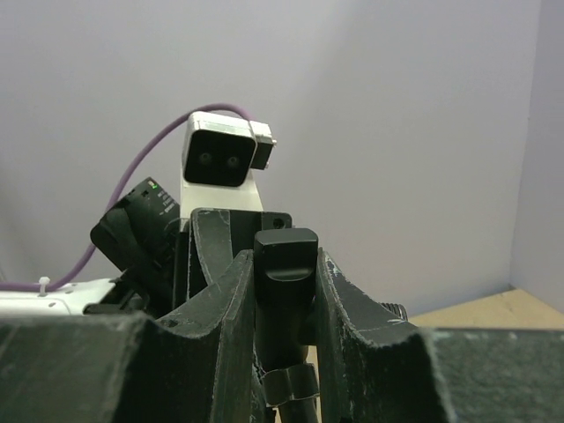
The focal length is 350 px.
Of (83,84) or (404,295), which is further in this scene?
(404,295)

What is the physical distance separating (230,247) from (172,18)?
488 millimetres

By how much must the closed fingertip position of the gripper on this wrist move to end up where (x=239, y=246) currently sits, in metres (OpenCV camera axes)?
(-0.030, 0.001, 0.071)

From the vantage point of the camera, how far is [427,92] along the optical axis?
649 mm

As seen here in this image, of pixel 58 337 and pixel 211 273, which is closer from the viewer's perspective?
pixel 58 337

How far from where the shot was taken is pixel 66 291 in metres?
0.318

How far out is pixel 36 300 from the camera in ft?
1.003

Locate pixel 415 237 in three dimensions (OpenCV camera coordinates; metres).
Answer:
(0.270, 0.044, 0.739)

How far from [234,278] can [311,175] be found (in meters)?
0.554

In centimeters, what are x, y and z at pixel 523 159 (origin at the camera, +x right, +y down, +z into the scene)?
(50.4, -12.4, 73.6)

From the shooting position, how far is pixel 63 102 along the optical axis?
1.753 ft

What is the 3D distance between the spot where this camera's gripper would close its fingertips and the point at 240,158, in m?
0.101

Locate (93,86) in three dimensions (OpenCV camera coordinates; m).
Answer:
(-0.306, -0.204, 0.537)

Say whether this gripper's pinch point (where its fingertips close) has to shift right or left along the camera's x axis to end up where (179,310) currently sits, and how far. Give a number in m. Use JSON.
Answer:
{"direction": "left", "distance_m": 0.025}

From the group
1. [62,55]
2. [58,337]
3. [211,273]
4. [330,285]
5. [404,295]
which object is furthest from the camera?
[404,295]

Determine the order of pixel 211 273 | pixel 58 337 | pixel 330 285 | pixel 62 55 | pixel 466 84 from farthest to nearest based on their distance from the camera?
pixel 466 84 > pixel 62 55 > pixel 211 273 > pixel 330 285 > pixel 58 337

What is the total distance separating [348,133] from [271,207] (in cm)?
19.8

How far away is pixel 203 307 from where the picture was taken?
86mm

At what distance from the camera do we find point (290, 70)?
59.0 centimetres

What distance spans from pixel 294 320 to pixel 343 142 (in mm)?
546

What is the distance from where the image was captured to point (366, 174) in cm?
67.2

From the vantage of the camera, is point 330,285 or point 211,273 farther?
point 211,273

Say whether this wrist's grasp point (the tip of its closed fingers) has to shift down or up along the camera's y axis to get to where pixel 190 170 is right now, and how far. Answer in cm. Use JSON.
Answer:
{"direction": "up", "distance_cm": 4.8}

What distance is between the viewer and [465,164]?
28.03 inches

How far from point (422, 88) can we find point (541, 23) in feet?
0.847

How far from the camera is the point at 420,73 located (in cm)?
63.5

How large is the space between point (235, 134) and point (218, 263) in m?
0.080
